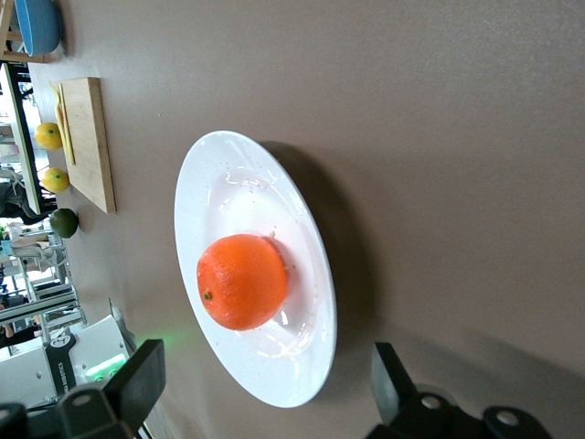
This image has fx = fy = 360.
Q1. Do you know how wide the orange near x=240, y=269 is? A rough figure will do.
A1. ~0.07 m

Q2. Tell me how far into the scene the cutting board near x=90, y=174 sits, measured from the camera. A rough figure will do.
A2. ~0.70 m

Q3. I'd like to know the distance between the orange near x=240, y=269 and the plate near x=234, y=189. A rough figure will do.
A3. ~0.09 m

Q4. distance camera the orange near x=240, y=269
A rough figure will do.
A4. ~0.25 m

